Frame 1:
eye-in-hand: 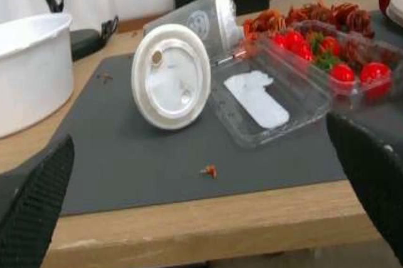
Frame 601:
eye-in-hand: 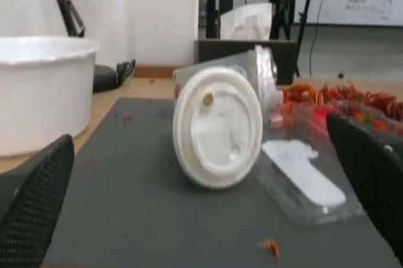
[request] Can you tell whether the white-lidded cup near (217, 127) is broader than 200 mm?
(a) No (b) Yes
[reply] a
